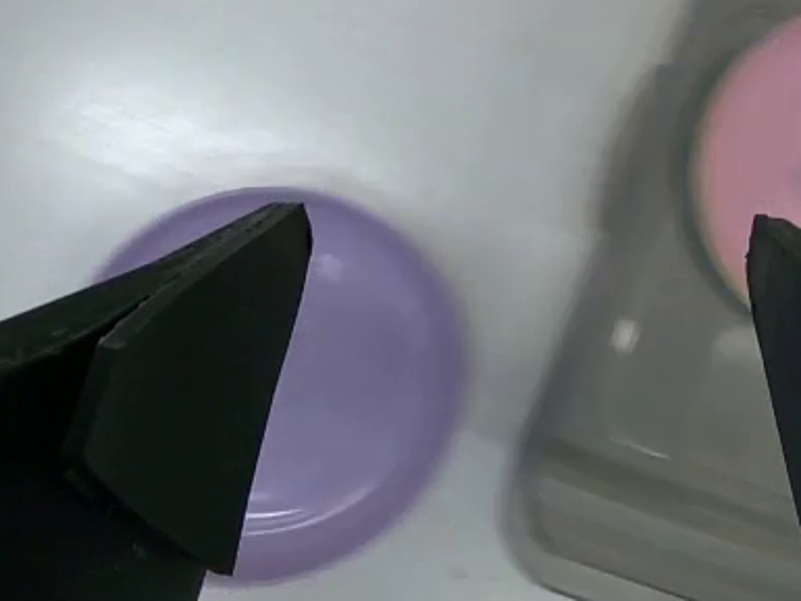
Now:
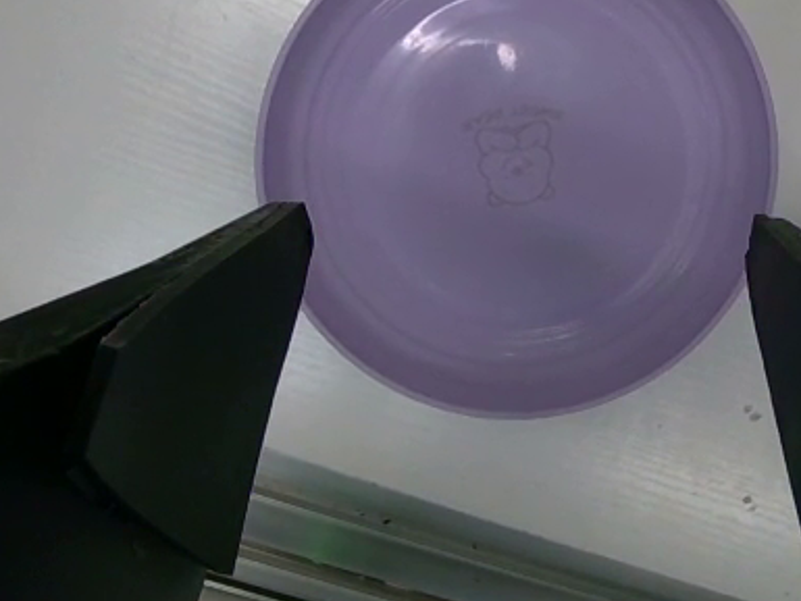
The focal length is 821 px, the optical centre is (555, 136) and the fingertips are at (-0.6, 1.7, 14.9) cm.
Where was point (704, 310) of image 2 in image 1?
[411, 490]
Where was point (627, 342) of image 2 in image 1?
[348, 520]
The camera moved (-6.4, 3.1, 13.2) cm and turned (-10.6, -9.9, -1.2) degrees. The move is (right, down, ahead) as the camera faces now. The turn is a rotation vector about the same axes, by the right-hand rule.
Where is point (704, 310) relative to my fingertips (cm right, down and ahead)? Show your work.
Same point in image 1: (411, 490)
Lens distortion: small
Corrected for the turn = (411, 490) rotated by (10.6, 9.9, 1.2) degrees = (553, 316)
Shift in x = 553 − 704 = -151 px
Pixels from centre = 553 − 555 = -2 px
Depth = (focal length × move right − pixels from centre × move ahead) / shift = (821 × (-6.4) − (-2) × 13.2) / (-151) = (-5254.4 − (-26.4)) / (-151) = -5228 / (-151) = 34.6 cm
Right of the camera = (x − centre x) × depth / focal length = (704 − 555) × 34.6 / 821 = 6.3 cm
Down from the camera = (y − centre y) × depth / focal length = (310 − 136) × 34.6 / 821 = 7.3 cm
From the fingertips = (right, down, depth) − fingertips = (6.3, 7.3, 34.6) − (-0.6, 1.7, 14.9) = (6.9, 5.6, 19.7) cm
Between the fingers? no
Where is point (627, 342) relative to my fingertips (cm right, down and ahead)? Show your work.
Same point in image 1: (348, 520)
Lens distortion: small
Corrected for the turn = (348, 520) rotated by (10.6, 9.9, 1.2) degrees = (497, 337)
Shift in x = 497 − 627 = -130 px
Pixels from centre = 497 − 555 = -58 px
Depth = (focal length × move right − pixels from centre × move ahead) / shift = (821 × (-6.4) − (-58) × 13.2) / (-130) = (-5254.4 − (-765.6)) / (-130) = -4488.8 / (-130) = 34.5 cm
Right of the camera = (x − centre x) × depth / focal length = (627 − 555) × 34.5 / 821 = 3.0 cm
Down from the camera = (y − centre y) × depth / focal length = (342 − 136) × 34.5 / 821 = 8.7 cm
From the fingertips = (right, down, depth) − fingertips = (3.0, 8.7, 34.5) − (-0.6, 1.7, 14.9) = (3.6, 7.0, 19.6) cm
Between the fingers? no
